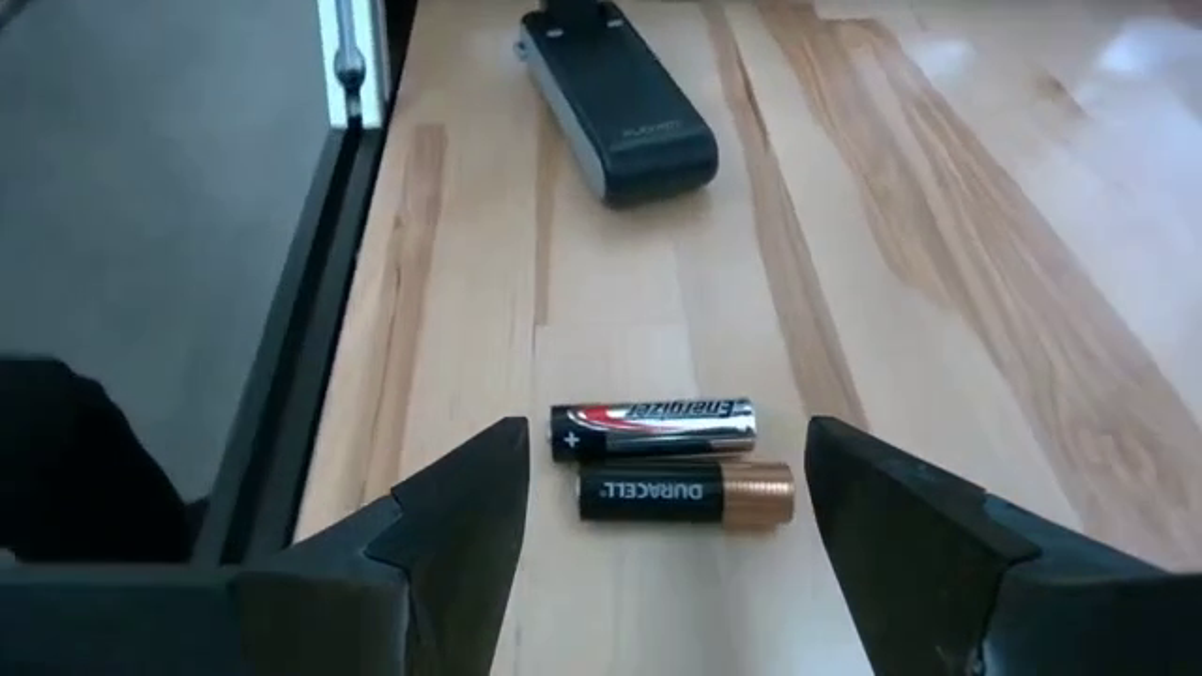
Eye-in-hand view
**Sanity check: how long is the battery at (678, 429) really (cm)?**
Approx. 4.9 cm.

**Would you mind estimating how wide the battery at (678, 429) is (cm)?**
Approx. 1.3 cm.

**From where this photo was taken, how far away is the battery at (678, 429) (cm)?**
Approx. 14.6 cm.

